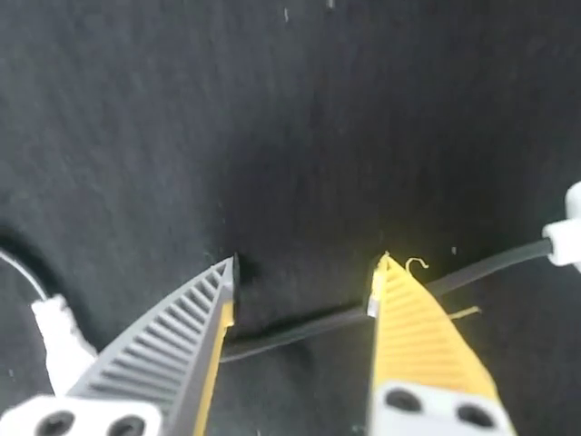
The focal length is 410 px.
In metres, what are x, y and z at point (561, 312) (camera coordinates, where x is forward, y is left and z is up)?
(0.130, -0.088, -0.031)

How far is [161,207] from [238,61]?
0.045m

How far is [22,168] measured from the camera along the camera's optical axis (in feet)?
0.361

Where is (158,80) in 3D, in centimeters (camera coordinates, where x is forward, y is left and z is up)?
(10.1, 2.9, 3.2)

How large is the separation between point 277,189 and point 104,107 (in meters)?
0.048

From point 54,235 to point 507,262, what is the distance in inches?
5.10

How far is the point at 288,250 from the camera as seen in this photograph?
4.73 inches

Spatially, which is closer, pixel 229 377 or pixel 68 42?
pixel 68 42

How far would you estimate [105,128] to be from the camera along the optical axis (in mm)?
106

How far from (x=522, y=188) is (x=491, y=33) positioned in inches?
1.65

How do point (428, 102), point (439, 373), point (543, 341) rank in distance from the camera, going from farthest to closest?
point (543, 341) > point (428, 102) > point (439, 373)

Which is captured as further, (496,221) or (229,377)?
(229,377)

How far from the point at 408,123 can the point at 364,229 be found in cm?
3.1

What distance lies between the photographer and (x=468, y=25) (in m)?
0.096

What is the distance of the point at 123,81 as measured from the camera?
0.331 feet

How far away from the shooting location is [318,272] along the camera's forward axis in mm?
123

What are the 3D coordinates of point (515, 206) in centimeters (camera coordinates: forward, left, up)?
(11.4, -6.5, 0.1)

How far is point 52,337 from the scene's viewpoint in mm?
127

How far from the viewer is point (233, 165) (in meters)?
0.110

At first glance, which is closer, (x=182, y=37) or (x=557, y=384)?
(x=182, y=37)

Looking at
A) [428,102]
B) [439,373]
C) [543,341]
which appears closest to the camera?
[439,373]

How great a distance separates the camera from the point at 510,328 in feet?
0.435
